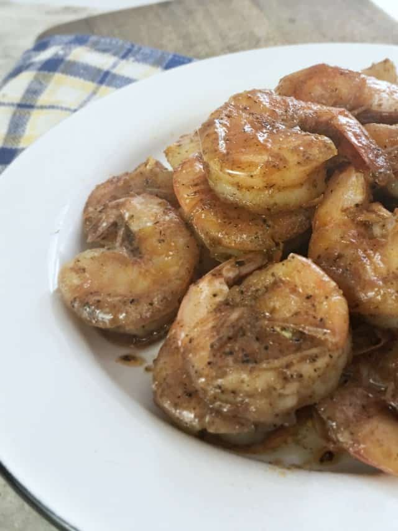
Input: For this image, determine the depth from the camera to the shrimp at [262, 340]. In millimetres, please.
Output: approximately 244 millimetres
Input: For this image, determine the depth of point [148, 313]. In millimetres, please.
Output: approximately 272 millimetres
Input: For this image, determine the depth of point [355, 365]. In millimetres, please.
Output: approximately 259 millimetres
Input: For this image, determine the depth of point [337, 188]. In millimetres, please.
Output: approximately 268 millimetres
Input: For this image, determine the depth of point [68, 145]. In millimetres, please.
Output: approximately 350 millimetres
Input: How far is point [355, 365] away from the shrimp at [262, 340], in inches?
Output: approximately 1.2 inches
